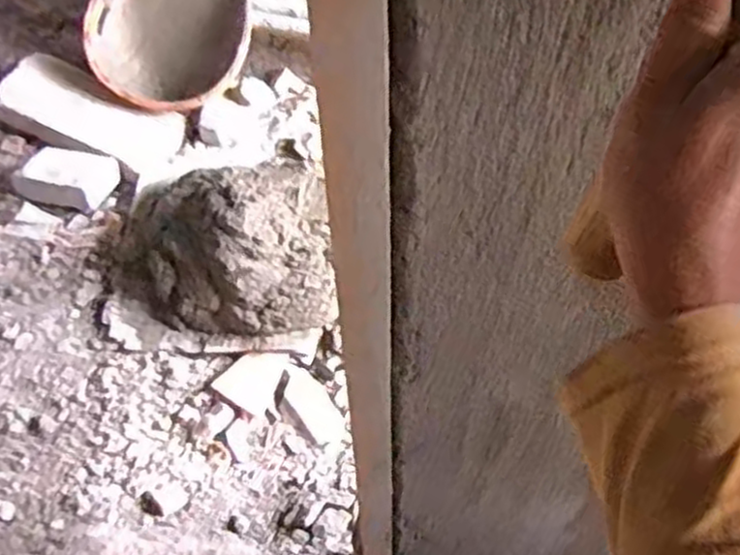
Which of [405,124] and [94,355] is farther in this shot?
[94,355]

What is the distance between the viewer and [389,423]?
758mm

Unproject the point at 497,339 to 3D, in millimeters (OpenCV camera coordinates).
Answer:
(106, 51, 612)

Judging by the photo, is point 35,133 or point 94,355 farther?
point 35,133

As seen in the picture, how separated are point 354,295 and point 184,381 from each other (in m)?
1.17

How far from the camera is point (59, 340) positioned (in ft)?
5.76

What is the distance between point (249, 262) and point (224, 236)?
0.08 m

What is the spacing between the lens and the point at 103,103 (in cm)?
209.2

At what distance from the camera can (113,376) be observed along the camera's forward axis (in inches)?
66.49

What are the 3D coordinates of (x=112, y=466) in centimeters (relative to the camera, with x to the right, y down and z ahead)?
(-51.4, 38.5, 155.5)

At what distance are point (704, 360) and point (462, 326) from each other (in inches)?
14.10

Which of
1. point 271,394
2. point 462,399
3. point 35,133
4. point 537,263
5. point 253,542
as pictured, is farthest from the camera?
point 35,133

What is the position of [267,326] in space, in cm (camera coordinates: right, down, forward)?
(-22.3, 11.4, 171.3)

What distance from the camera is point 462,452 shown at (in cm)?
77.8

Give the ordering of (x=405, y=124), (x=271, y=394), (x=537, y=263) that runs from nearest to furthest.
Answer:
1. (x=405, y=124)
2. (x=537, y=263)
3. (x=271, y=394)

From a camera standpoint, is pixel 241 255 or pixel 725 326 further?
pixel 241 255

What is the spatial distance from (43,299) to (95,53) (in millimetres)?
792

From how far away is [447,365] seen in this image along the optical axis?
2.156ft

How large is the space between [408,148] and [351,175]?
0.05 m

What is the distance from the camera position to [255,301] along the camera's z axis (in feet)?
5.57

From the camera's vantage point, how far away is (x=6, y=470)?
4.996 ft

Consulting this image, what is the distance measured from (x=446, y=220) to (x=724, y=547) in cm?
31.2

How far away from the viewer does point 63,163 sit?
1972 mm
